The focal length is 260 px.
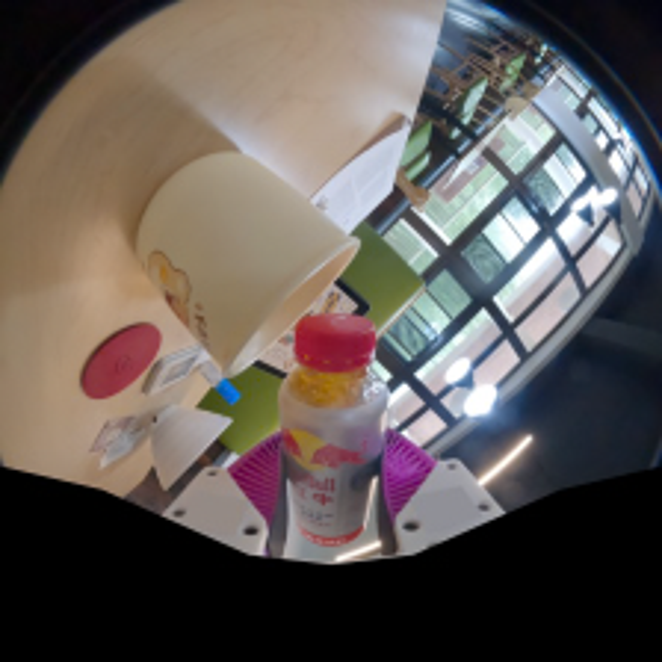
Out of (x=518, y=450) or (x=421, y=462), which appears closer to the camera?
(x=421, y=462)

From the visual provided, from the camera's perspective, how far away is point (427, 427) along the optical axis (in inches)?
120.52

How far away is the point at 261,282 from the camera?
0.08 metres

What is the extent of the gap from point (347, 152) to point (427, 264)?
2772 millimetres

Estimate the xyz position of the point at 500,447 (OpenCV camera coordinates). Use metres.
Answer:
(2.149, 1.508, 2.501)

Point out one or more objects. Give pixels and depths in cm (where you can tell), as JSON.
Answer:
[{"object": "clear bottle", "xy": [332, 444]}, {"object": "red disc", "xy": [113, 359], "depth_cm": 13.7}, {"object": "pale round tabletop", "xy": [125, 134]}, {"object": "pink cap", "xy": [335, 341], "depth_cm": 9.2}]

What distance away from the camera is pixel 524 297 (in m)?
2.47

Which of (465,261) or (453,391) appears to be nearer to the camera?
(465,261)

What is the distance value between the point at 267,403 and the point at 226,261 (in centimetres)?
118.5

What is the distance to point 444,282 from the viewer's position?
2688 mm

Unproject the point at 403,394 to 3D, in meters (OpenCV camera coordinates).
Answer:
(0.875, 0.803, 3.047)

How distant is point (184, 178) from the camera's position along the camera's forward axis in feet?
0.28

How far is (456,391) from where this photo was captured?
2.88 m

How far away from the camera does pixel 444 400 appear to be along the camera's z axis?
2.93 metres

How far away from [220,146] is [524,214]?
11.280 ft

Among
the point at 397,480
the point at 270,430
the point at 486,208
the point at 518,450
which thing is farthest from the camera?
the point at 486,208

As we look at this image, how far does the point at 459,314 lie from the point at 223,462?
2712 mm

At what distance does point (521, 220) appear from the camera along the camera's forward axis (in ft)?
7.36
